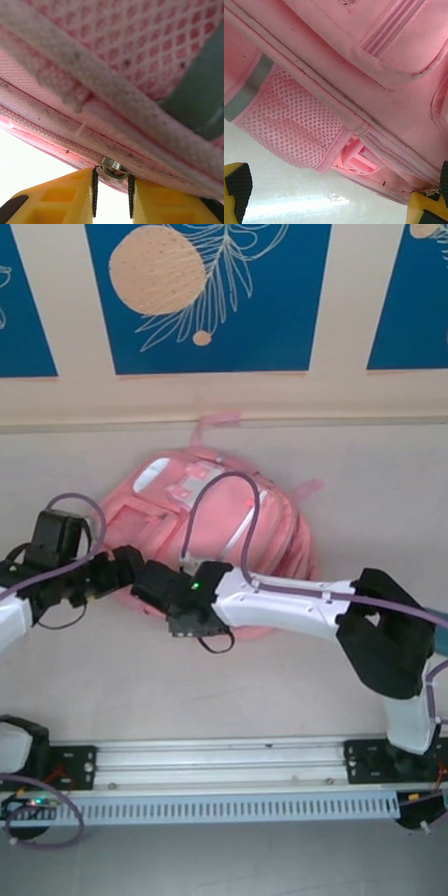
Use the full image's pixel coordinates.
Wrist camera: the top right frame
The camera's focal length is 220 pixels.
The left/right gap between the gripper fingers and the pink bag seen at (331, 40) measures 0.8 centimetres left.
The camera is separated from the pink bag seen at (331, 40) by 12.0 centimetres.
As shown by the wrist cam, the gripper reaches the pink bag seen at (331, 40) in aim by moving up.
